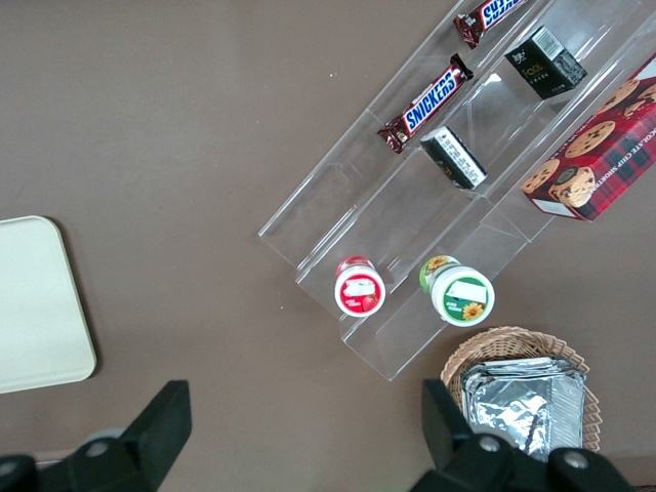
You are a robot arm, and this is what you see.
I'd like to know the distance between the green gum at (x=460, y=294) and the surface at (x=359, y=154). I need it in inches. 11.2
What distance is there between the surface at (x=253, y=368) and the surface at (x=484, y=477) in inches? 23.0
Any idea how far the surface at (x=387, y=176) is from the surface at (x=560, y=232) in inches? 10.7
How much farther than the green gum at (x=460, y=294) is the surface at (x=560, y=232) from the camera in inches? 8.8
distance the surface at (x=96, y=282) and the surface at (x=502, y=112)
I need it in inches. 25.6
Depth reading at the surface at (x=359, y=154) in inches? 22.4
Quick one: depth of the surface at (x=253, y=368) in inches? 24.7
